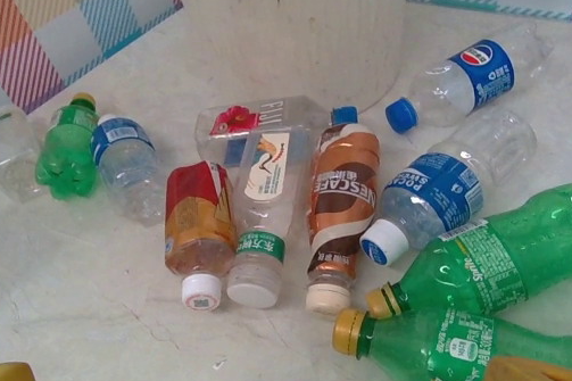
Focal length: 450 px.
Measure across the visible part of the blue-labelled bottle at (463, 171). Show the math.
Actual span ≈ 16.3 cm
Endpoints: (366, 254), (523, 121)
Apparent span = sqrt((523 - 366)^2 + (254 - 121)^2) = 206 px
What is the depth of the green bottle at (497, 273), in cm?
28.5
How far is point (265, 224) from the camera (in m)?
0.354
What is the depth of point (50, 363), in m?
0.372
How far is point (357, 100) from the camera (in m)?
0.471
